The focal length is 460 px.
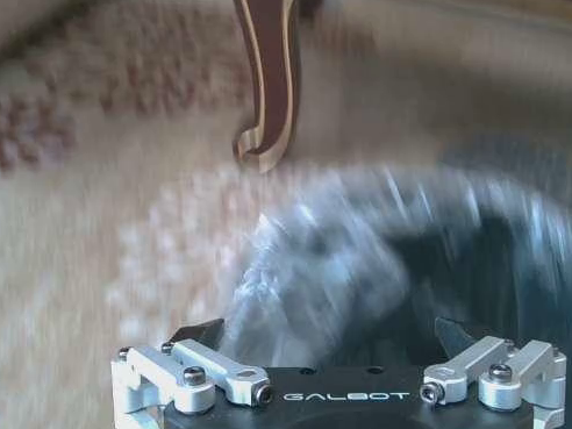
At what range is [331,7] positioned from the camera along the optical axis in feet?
4.581

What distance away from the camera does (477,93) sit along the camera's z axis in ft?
3.569

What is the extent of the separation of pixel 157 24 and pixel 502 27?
3.638ft

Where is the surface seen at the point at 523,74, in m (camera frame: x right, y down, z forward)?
(0.650, -0.381, 1.218)

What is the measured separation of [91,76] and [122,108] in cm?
13.5

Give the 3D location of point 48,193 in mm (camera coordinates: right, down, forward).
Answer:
(-330, -29, 652)

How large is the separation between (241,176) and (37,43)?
580 mm

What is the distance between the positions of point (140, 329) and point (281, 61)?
0.394m

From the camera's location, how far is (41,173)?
2.234 feet

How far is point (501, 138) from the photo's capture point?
93.7 cm

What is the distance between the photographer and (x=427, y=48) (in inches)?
49.54

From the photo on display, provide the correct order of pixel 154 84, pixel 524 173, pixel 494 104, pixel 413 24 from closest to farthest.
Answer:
1. pixel 524 173
2. pixel 154 84
3. pixel 494 104
4. pixel 413 24

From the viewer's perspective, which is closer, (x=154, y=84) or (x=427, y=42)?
(x=154, y=84)

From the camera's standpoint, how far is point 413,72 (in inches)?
44.23

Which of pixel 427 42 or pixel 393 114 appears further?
pixel 427 42

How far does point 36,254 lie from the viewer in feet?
1.876

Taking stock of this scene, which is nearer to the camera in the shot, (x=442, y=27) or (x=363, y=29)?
(x=363, y=29)

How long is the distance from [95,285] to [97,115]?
0.378 meters

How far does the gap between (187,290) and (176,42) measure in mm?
715

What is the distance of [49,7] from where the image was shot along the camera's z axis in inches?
37.36

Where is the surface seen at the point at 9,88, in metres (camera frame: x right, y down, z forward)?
(-0.489, -0.223, 0.835)

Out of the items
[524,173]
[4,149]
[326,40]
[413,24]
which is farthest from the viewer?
[413,24]

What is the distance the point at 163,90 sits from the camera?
900 mm
